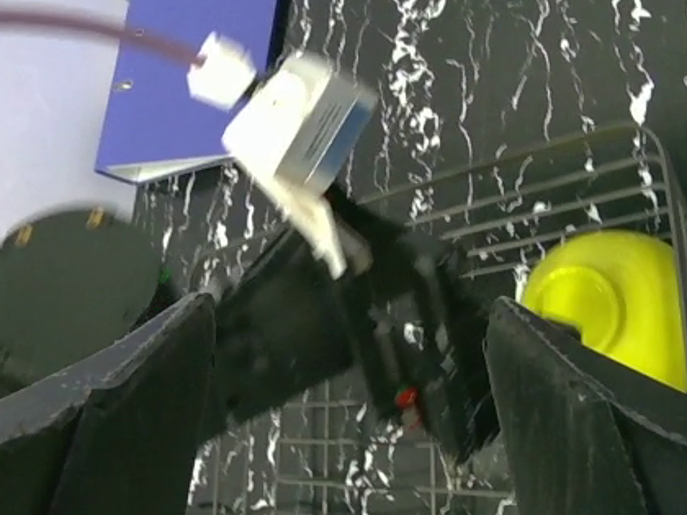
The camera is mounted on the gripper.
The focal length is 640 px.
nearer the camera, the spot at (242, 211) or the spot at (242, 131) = spot at (242, 131)
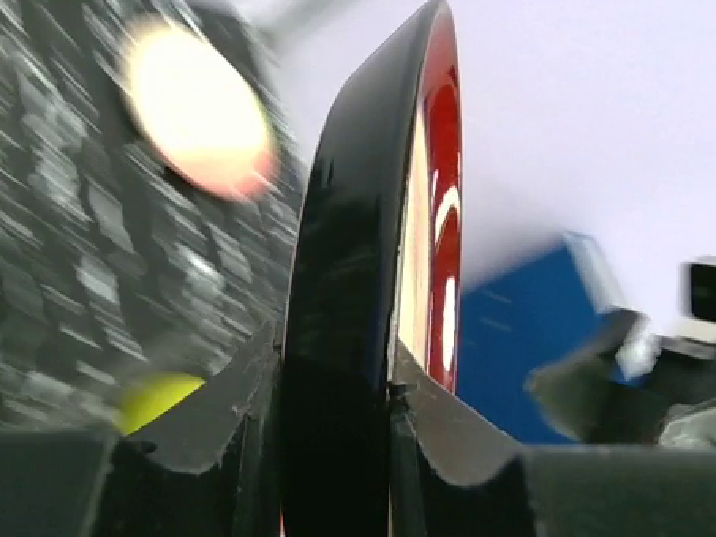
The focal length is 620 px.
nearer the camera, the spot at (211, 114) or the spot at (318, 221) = spot at (318, 221)
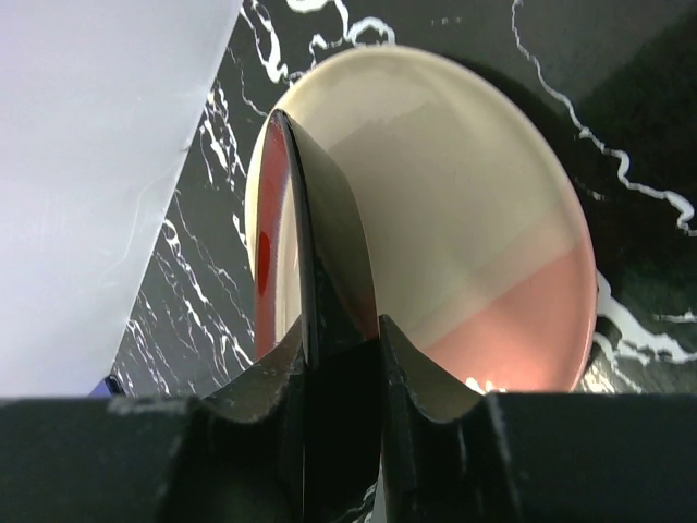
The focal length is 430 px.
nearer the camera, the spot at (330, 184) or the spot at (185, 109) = spot at (330, 184)
